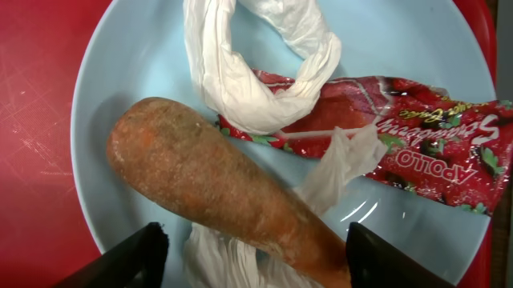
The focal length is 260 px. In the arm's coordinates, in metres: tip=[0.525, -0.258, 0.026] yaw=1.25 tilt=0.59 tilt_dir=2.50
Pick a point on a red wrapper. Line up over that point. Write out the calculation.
Red wrapper: pixel (446, 136)
Going straight down, the gripper lands at: (254, 236)
Offset right in the picture: about 0.084 m
Offset up in the picture: about 0.040 m
Picture right, in the arm's axes = (cos(yaw), sin(yaw)) = (cos(1.25), sin(1.25)) = (0.315, 0.949)
Picture up, in the arm's axes = (-sin(yaw), cos(yaw)) = (-0.949, 0.315)
Move = offset right * picture right + offset up * picture up = 0.084 * (0.315, 0.949) + 0.040 * (-0.949, 0.315) = (-0.011, 0.092) m
Goal = tip + move = (0.525, -0.258) + (-0.011, 0.092) = (0.514, -0.166) m
Length of the move = sqrt((-0.011)^2 + 0.092^2) = 0.093 m
Lined up already (within 0.02 m)? 0.093 >= 0.02, so no
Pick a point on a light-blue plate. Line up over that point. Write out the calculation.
Light-blue plate: pixel (409, 40)
Going straight down, the gripper lands at: (254, 236)
Offset right in the picture: about 0.081 m
Offset up in the picture: about 0.091 m
Picture right, in the arm's axes = (cos(yaw), sin(yaw)) = (cos(1.25), sin(1.25)) = (0.315, 0.949)
Picture up, in the arm's axes = (-sin(yaw), cos(yaw)) = (-0.949, 0.315)
Move = offset right * picture right + offset up * picture up = 0.081 * (0.315, 0.949) + 0.091 * (-0.949, 0.315) = (-0.061, 0.106) m
Goal = tip + move = (0.525, -0.258) + (-0.061, 0.106) = (0.464, -0.152) m
Length of the move = sqrt((-0.061)^2 + 0.106^2) = 0.122 m
Lined up already (within 0.02 m)? 0.122 >= 0.02, so no
